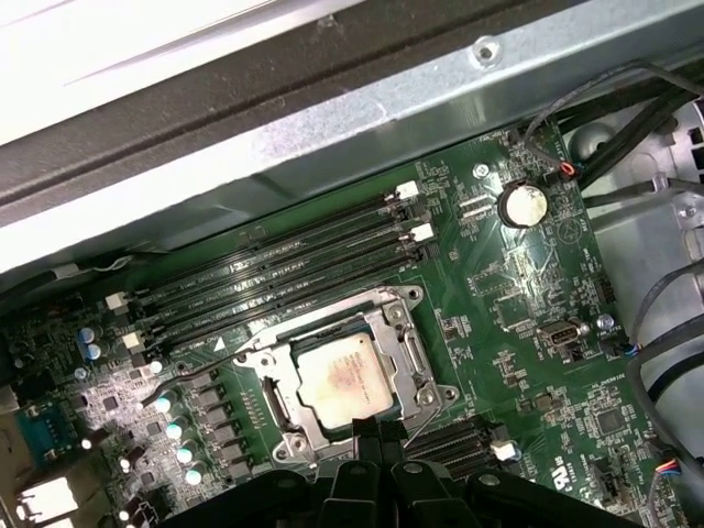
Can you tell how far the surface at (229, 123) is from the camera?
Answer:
~0.069 m
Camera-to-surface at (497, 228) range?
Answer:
~0.219 m
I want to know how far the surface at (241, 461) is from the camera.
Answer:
~0.225 m
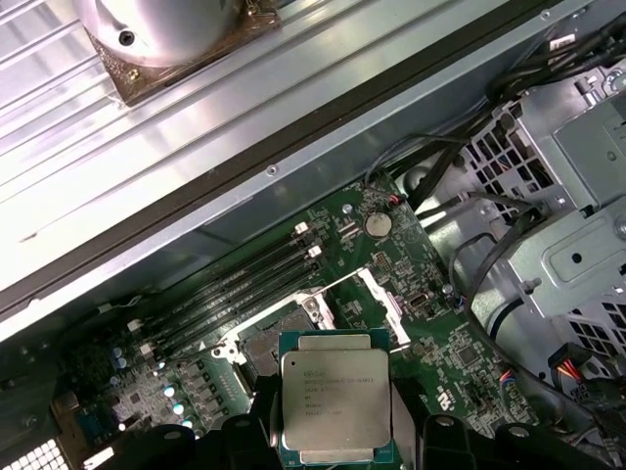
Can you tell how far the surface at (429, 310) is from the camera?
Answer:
~0.300 m
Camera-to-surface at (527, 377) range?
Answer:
~0.284 m
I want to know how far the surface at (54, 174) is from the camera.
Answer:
~0.335 m
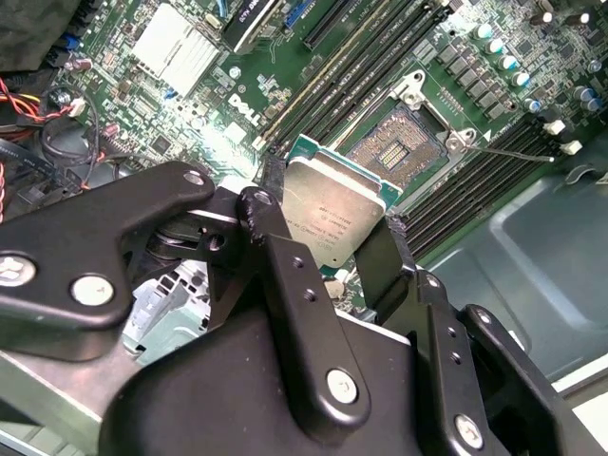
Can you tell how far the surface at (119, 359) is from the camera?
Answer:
~0.063 m
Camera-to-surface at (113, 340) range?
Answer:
~0.062 m
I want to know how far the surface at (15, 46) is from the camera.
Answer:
~0.207 m
